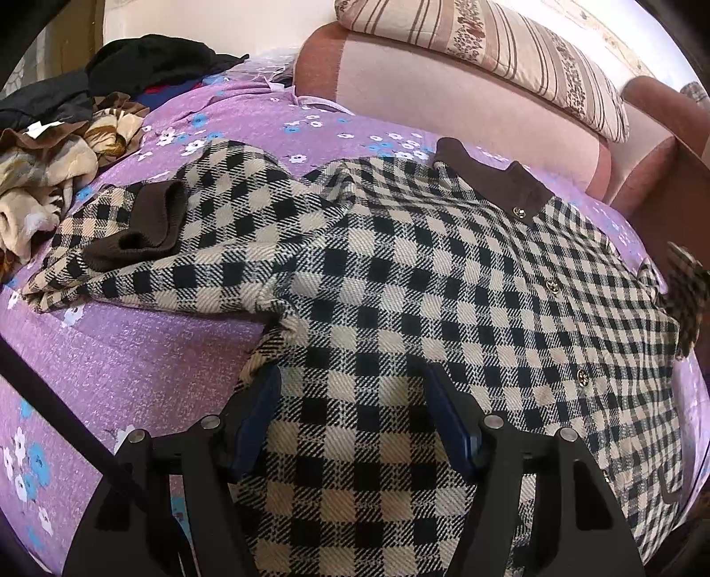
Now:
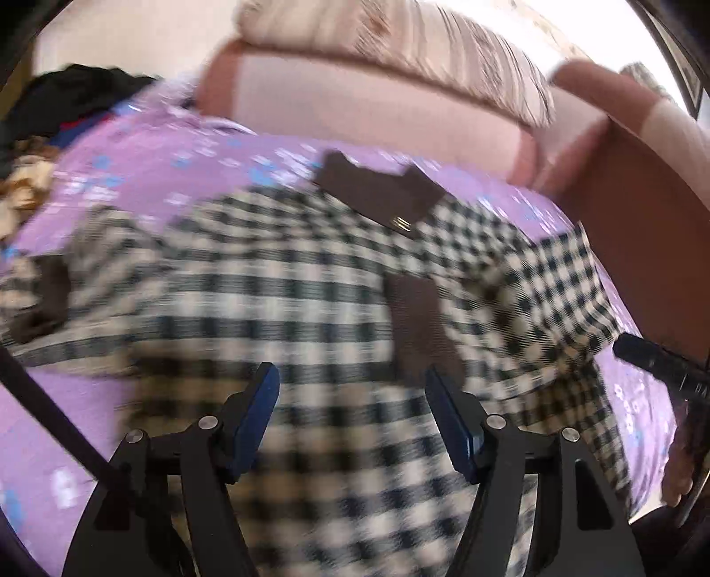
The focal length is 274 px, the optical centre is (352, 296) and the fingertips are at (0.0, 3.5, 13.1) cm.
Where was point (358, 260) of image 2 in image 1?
[498, 234]
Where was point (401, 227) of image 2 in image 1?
[518, 217]
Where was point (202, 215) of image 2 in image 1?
[345, 170]
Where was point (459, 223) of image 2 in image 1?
[562, 221]
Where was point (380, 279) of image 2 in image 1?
[516, 255]
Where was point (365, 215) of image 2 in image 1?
[489, 199]
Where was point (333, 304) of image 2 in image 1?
[487, 269]
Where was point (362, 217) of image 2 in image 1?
[487, 201]
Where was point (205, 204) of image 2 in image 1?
[345, 162]
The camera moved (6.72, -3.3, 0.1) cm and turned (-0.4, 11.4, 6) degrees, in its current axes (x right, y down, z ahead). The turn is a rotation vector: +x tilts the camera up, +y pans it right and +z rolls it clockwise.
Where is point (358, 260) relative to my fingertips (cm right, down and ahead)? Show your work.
In image 1: (498, 234)
Lens distortion: too large to triangulate
Depth ≈ 21.1 cm
Right of the camera = (x - centre x) × depth / focal length = (358 - 352) × 21.1 / 274 = 0.5 cm
Down from the camera = (y - centre y) × depth / focal length = (260 - 296) × 21.1 / 274 = -2.8 cm
Offset = (right, down, depth) - fingertips = (0.5, -2.8, 21.1) - (0.0, 3.5, 13.1) = (0.5, -6.3, 8.0) cm
Between the fingers? no
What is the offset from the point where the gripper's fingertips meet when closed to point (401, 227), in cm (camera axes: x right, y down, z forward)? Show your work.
In image 1: (518, 217)
Lens distortion: too large to triangulate
Depth ≈ 27.2 cm
Right of the camera ≈ 5.0 cm
Down from the camera ≈ -7.1 cm
Offset = (right, down, depth) - fingertips = (5.0, -7.1, 27.2) - (0.0, 3.5, 13.1) = (5.0, -10.6, 14.1) cm
Between the fingers? no
